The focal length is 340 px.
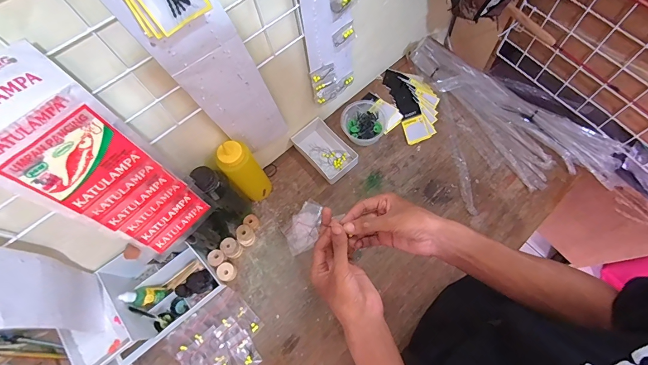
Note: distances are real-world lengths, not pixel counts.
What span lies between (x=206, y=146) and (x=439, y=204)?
0.471m

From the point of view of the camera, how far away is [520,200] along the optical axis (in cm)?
69.5

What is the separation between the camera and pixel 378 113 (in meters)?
0.756

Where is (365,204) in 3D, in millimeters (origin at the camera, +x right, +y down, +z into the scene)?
(60, 29, 477)

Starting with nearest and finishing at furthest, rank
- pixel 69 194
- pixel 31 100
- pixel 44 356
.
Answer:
pixel 31 100 → pixel 69 194 → pixel 44 356

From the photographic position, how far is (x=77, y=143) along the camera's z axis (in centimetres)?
38.2

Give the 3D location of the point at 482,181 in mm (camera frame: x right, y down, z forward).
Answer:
(344, -3, 716)

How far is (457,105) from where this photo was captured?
2.531 ft

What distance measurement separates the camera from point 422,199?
2.351 ft

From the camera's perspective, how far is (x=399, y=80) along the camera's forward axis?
0.815 m

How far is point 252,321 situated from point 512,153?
2.080 feet

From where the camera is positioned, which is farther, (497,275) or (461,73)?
(461,73)

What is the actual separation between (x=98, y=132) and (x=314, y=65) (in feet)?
1.161

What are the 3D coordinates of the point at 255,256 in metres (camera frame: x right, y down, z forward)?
(-0.136, 0.148, 0.708)

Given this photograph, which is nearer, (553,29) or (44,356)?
(44,356)

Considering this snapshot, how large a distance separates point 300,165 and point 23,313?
48.7 centimetres

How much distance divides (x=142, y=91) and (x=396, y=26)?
54.0cm

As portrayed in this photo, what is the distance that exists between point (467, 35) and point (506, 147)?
1.319ft

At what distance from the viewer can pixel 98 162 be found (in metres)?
0.406

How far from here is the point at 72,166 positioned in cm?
39.2

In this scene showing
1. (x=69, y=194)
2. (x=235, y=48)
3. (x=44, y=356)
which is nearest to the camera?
(x=69, y=194)

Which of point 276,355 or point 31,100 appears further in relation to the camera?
point 276,355

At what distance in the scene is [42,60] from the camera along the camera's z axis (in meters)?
0.314
